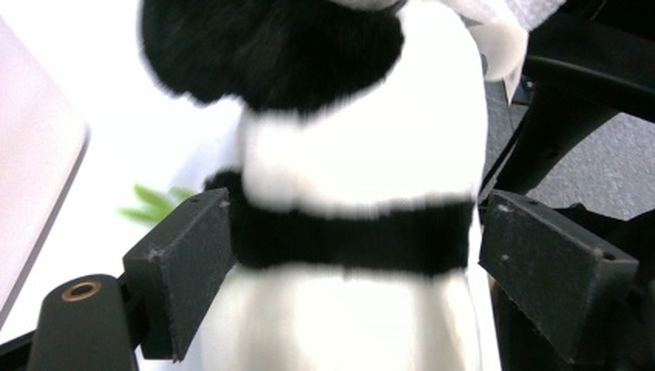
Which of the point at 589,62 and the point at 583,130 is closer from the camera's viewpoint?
the point at 589,62

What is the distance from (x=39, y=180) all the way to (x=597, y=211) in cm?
127.5

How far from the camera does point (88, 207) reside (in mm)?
238

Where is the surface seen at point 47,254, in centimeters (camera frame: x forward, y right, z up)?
(22.1, -18.7, -4.6)

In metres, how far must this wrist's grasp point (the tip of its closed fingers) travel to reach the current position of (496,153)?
1.114

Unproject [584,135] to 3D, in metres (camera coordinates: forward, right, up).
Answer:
(0.379, 0.293, 0.058)

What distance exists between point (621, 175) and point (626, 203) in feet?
0.330

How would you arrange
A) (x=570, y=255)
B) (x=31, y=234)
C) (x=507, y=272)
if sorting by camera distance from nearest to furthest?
(x=570, y=255) → (x=507, y=272) → (x=31, y=234)

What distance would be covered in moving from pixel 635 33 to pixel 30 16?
59.4cm

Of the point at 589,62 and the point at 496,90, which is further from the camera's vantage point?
the point at 496,90

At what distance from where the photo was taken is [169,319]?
64 mm

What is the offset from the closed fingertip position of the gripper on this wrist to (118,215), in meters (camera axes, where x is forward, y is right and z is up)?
(0.123, -0.158, -0.014)

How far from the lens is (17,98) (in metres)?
0.192

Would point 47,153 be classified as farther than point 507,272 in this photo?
Yes

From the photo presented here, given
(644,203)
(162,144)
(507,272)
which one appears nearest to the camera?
(507,272)

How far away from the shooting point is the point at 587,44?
310 millimetres

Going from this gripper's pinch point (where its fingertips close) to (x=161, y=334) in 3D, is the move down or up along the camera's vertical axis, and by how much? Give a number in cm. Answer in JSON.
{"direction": "down", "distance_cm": 2.1}

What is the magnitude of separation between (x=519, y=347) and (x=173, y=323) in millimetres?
338

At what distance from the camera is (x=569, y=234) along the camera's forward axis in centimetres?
6.9

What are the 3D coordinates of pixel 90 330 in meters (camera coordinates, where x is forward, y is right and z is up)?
(0.048, -0.034, -0.021)

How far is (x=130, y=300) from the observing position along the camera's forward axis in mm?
61

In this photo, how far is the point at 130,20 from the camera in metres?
0.325

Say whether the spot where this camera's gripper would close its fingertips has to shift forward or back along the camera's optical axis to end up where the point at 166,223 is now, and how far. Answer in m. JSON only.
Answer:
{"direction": "back", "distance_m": 0.040}

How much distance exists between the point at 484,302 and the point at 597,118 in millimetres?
261

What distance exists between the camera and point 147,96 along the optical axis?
0.285 m

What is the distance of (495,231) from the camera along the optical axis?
9.3cm

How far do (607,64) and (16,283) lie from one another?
0.490 m
